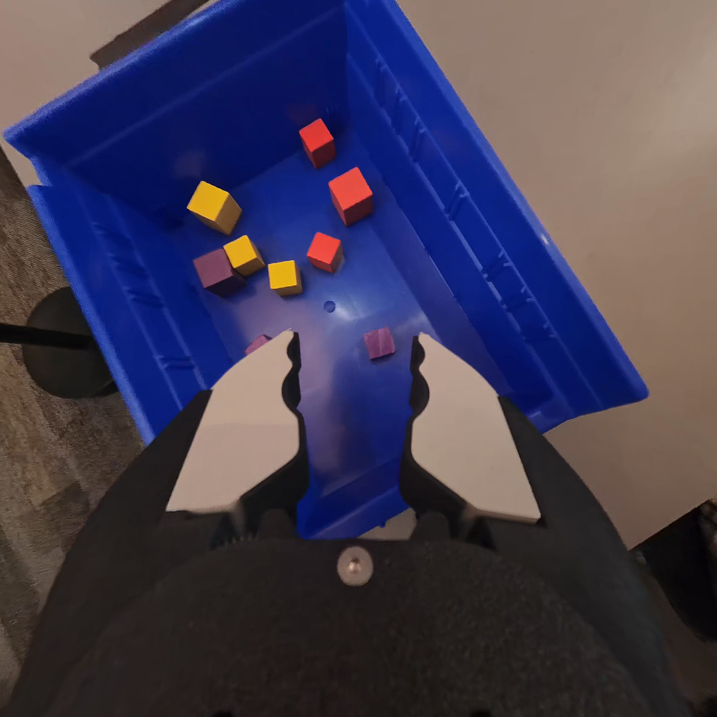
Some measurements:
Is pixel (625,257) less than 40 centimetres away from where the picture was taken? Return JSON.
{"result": true}
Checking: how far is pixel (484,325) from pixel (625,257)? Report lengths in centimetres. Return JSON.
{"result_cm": 13.2}
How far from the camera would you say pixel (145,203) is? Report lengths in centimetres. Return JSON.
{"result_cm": 22.9}
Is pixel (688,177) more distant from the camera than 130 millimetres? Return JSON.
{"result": true}
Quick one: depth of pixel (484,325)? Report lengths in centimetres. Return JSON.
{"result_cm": 22.1}
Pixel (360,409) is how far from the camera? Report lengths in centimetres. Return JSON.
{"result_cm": 24.0}
